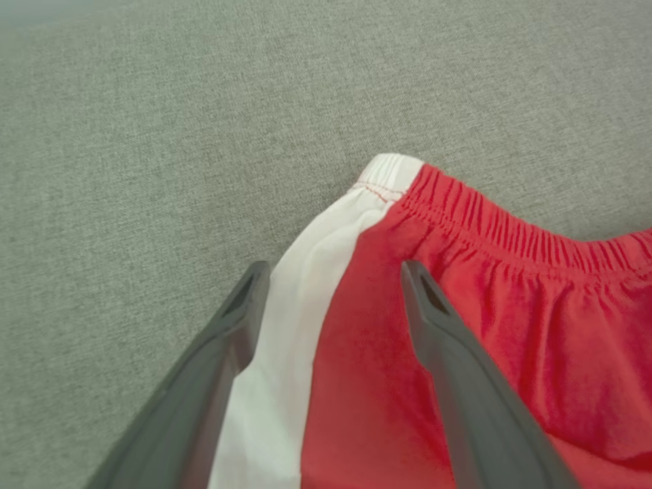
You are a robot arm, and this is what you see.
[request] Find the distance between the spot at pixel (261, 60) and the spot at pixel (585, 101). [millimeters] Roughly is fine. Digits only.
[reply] 154
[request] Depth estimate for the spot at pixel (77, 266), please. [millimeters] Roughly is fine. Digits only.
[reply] 127
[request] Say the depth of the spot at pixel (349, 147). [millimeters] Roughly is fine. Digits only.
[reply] 143
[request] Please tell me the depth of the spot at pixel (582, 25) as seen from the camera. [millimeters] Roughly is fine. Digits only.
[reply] 162
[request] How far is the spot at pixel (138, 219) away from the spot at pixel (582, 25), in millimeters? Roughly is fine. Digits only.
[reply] 237
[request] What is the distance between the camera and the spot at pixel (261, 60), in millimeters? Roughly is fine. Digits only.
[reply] 147
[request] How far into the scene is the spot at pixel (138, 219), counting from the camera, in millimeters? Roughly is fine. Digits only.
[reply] 133
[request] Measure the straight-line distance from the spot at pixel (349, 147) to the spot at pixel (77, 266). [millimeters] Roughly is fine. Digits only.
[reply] 119
